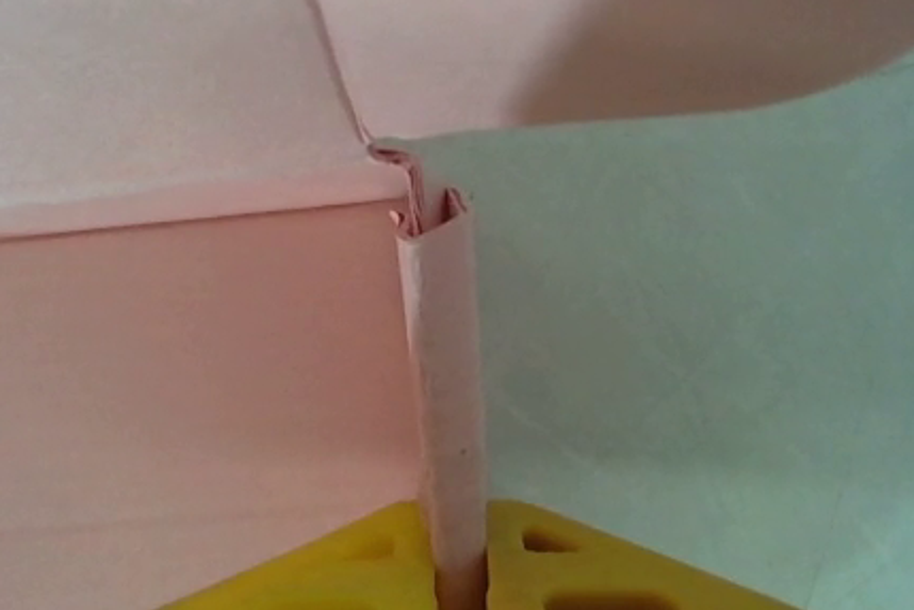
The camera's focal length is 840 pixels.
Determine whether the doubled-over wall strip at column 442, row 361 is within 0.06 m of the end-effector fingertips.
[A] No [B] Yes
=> B
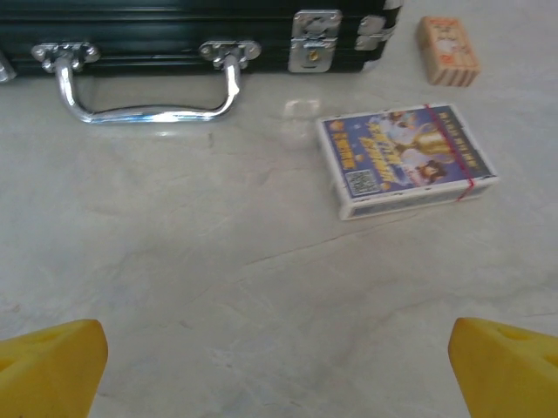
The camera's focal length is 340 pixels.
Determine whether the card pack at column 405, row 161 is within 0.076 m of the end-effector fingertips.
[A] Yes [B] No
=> B
